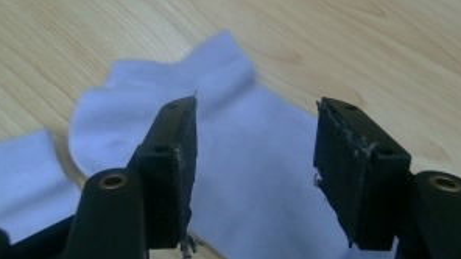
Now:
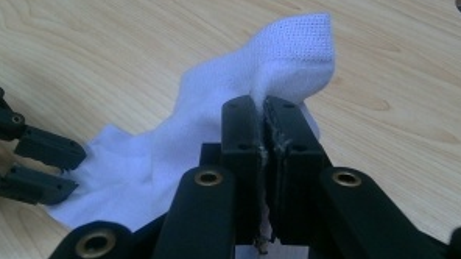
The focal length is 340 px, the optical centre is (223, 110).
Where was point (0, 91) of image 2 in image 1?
moved
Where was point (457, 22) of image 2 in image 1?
out of view
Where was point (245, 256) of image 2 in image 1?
moved
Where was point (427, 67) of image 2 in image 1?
[418, 43]
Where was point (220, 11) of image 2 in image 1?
out of view
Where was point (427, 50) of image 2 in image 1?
[421, 16]
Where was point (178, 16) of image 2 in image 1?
out of view
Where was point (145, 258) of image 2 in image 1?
on the gripper
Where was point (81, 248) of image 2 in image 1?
on the gripper
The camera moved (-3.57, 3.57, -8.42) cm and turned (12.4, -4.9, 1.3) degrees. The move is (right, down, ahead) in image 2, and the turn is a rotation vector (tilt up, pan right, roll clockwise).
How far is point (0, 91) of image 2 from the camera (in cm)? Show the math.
In image 1: it moved, so can't triangulate
Estimated depth: about 21.7 cm
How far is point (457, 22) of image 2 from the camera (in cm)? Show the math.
In image 1: out of view, so can't triangulate
Estimated depth: about 31.4 cm
